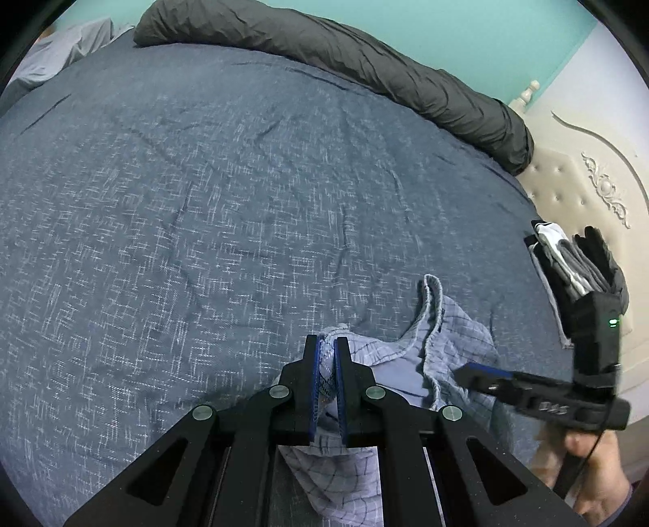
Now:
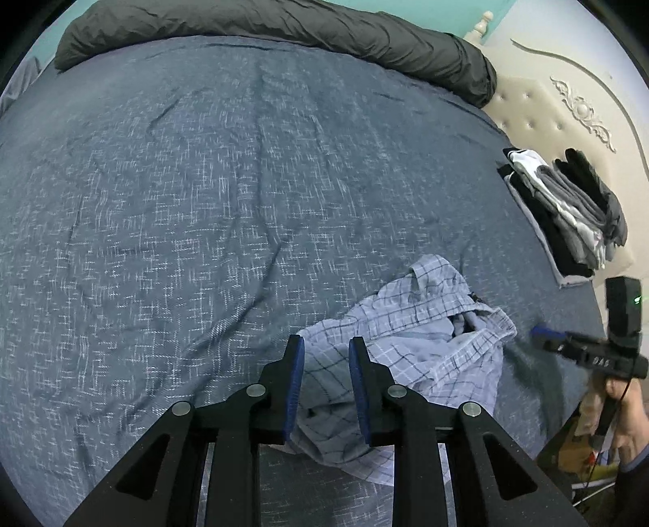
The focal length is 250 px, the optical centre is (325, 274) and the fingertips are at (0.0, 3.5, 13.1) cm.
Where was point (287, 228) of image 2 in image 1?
[380, 268]
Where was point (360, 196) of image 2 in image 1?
[429, 251]
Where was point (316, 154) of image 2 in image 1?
[397, 208]
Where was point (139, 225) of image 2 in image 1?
[258, 232]
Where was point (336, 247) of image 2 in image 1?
[412, 290]
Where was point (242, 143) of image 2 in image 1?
[343, 183]
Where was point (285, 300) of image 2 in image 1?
[377, 325]
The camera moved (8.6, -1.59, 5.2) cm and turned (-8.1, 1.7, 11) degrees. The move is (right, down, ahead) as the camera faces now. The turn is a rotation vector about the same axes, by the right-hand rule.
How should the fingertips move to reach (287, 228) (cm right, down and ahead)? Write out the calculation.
In image 1: (380, 268)
Lens distortion: small
Without the rotation = (380, 268) rotated by (8.1, -1.7, -11) degrees = (368, 223)
Shift in x = 368 - 287 = 81 px
Pixels from centre = 368 - 325 = 43 px
Depth = (focal length * move right - pixels from centre * move ahead) / shift = (250 * 8.6 - 43 * 5.2) / 81 = (2150 - 223.6) / 81 = 1926.4 / 81 = 23.8 cm
Right of the camera = (x - centre x) * depth / focal length = (287 - 325) * 23.8 / 250 = -3.6 cm
Down from the camera = (y - centre y) * depth / focal length = (228 - 274) * 23.8 / 250 = -4.4 cm
From the fingertips = (right, down, depth) - fingertips = (-3.6, -4.4, 23.8) - (0.0, 3.5, 13.1) = (-3.6, -7.9, 10.7) cm
Would the fingertips close on that exact spot? no
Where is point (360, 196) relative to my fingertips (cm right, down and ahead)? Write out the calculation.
In image 1: (429, 251)
Lens distortion: too large to triangulate
Depth by eye: about 28.4 cm
Right of the camera: about 4.2 cm
Down from the camera: about -9.4 cm
From the fingertips = (right, down, depth) - fingertips = (4.2, -9.4, 28.4) - (0.0, 3.5, 13.1) = (4.2, -12.9, 15.3) cm
Would the fingertips close on that exact spot? no
